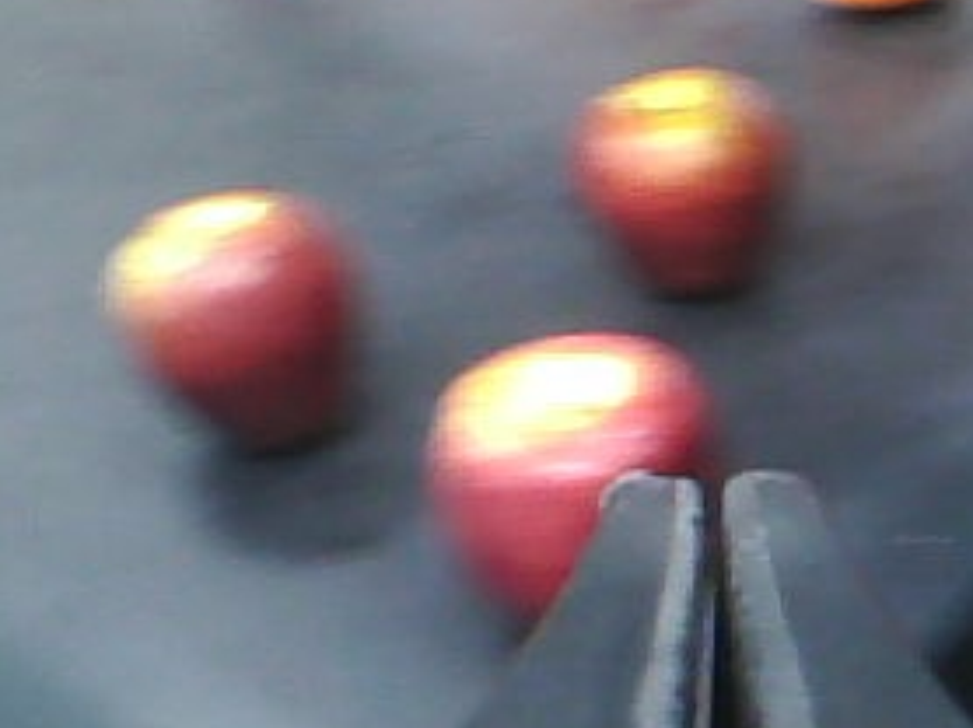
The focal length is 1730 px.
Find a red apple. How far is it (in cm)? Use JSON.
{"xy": [554, 418], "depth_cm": 46.3}
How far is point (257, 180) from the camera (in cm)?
77.6
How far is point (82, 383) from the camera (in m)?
0.641
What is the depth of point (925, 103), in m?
0.774
